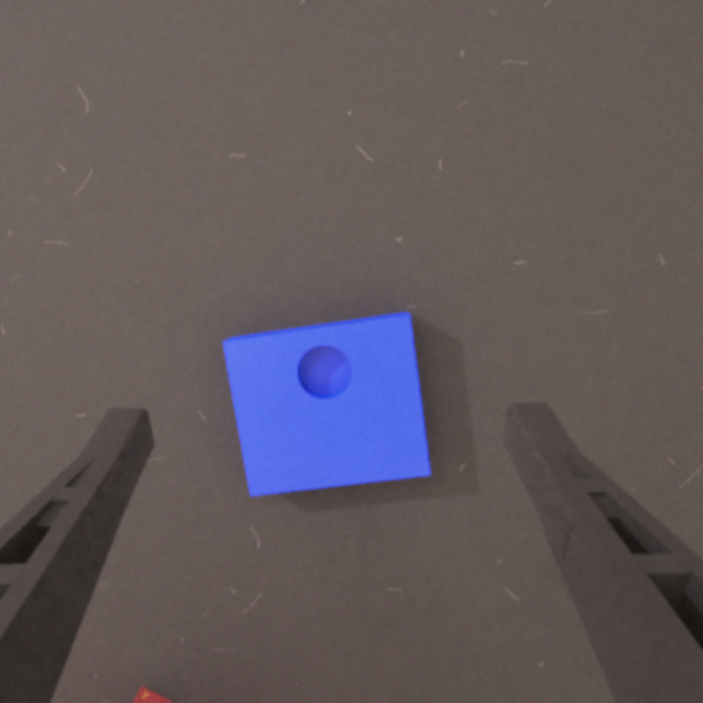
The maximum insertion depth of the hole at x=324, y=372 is 0.8 centimeters.
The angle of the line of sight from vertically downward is 8°.
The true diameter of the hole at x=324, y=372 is 1.9 centimeters.
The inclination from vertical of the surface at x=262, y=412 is 90°.
